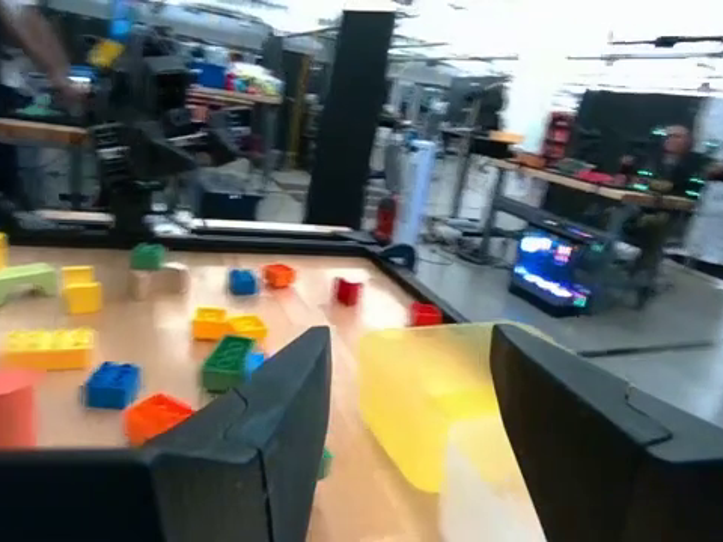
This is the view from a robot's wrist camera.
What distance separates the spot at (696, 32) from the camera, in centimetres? That's 342.6 cm.
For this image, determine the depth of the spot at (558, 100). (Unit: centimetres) 374.6 cm from the camera.
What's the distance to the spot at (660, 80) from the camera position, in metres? It's roughly 3.659 m from the lens.
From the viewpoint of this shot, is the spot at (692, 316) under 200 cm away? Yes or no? no
